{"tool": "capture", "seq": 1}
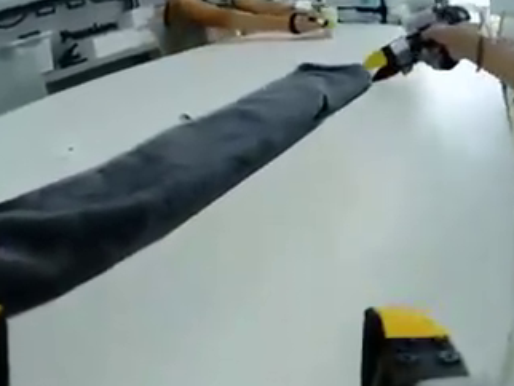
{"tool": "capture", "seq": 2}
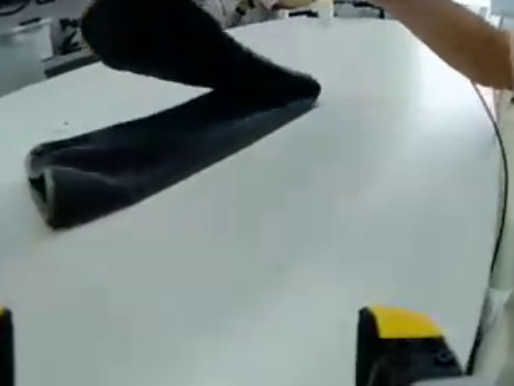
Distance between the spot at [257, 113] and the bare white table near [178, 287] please 0.272 metres
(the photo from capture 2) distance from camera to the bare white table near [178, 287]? 0.209 metres
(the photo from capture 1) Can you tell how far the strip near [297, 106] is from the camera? 0.498 metres
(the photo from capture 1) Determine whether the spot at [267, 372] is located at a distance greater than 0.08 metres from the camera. yes
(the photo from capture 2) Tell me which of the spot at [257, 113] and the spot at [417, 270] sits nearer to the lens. the spot at [417, 270]
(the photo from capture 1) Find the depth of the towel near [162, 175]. 0.356 metres
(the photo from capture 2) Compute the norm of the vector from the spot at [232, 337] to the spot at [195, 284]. 0.048 metres
